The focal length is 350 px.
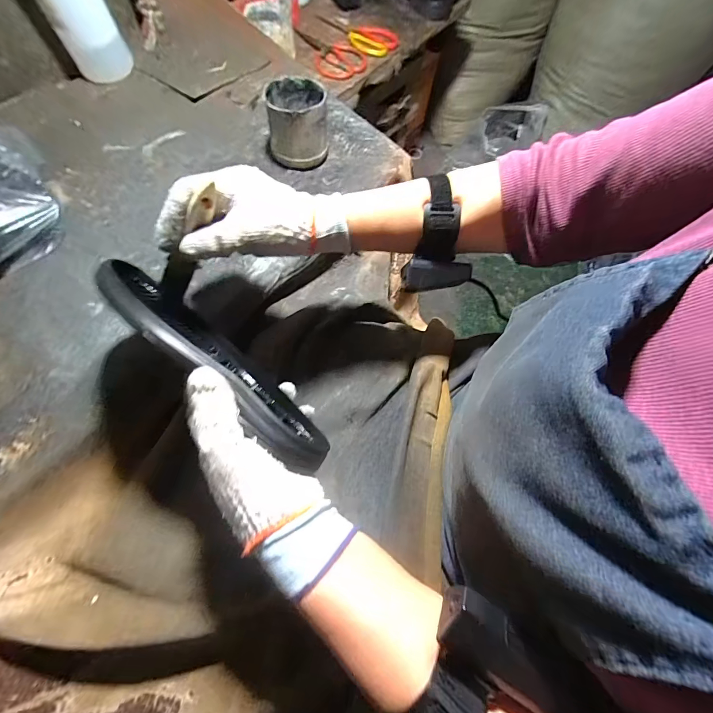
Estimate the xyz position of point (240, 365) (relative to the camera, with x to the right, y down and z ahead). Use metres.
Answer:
(-0.116, 0.009, 0.350)

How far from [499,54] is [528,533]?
1.552 meters

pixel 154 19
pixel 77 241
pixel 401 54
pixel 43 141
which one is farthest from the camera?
pixel 401 54

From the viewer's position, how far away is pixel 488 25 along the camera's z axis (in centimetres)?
115.1

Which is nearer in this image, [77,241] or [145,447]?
[145,447]

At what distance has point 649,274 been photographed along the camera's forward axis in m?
0.185

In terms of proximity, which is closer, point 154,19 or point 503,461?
point 503,461

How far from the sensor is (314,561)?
0.242m

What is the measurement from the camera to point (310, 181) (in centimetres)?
55.3

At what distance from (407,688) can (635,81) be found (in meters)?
1.577

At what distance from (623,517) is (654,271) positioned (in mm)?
129

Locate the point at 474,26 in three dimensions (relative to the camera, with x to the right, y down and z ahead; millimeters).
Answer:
(391, -1097, 1167)

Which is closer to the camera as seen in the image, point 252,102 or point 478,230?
point 478,230

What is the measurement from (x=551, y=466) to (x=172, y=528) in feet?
1.211

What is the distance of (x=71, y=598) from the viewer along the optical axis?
1.154ft

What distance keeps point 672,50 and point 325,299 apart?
1.329m

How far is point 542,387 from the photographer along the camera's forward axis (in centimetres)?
18.9

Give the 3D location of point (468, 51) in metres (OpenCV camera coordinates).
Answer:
(0.370, -1.009, 1.160)

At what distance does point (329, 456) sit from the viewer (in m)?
0.430

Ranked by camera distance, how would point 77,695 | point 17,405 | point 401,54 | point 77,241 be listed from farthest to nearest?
1. point 401,54
2. point 77,241
3. point 17,405
4. point 77,695

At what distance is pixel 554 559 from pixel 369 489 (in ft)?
0.847

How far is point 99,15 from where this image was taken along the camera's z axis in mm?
590

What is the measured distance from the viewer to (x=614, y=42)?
0.979 metres
